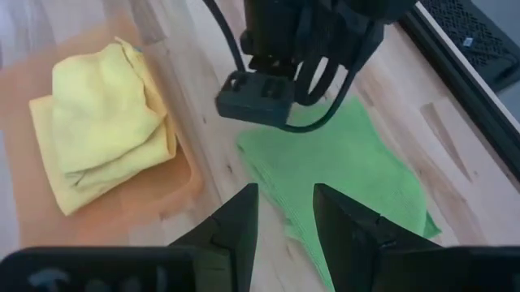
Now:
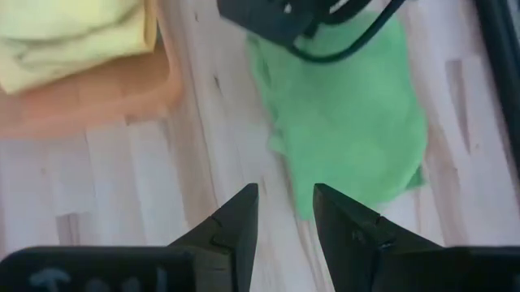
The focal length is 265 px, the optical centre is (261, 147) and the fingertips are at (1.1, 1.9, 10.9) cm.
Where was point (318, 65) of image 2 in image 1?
[300, 142]
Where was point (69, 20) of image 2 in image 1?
[110, 148]
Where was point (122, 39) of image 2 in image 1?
[151, 153]
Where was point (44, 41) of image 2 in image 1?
[92, 168]
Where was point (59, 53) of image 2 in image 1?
[104, 174]
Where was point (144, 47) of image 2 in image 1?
[168, 156]
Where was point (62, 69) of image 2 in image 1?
[107, 185]
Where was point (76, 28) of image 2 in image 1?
[116, 153]
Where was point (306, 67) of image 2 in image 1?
[290, 147]
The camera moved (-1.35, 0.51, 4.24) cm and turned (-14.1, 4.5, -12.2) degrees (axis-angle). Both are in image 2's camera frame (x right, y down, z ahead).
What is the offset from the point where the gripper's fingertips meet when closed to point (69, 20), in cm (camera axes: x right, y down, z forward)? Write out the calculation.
Match in image 1: (110, 148)
Lens distortion: small, but the point shifts too little to triangulate reliably
Estimated depth ≈ 23.2 cm
Right of the camera ≈ -17.0 cm
Down from the camera ≈ -11.3 cm
Offset = (right, down, depth) - fingertips = (-17.0, -11.3, 23.2) - (1.1, 1.9, 10.9) = (-18.1, -13.2, 12.3) cm
Would closing now pinch that exact spot? no
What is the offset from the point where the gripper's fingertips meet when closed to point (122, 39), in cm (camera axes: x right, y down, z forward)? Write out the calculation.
Match in image 1: (151, 153)
Lens distortion: small, but the point shifts too little to triangulate reliably
Estimated depth ≈ 23.4 cm
Right of the camera ≈ -12.4 cm
Down from the camera ≈ -9.7 cm
Offset = (right, down, depth) - fingertips = (-12.4, -9.7, 23.4) - (1.1, 1.9, 10.9) = (-13.5, -11.6, 12.5) cm
Would closing now pinch that exact spot? no
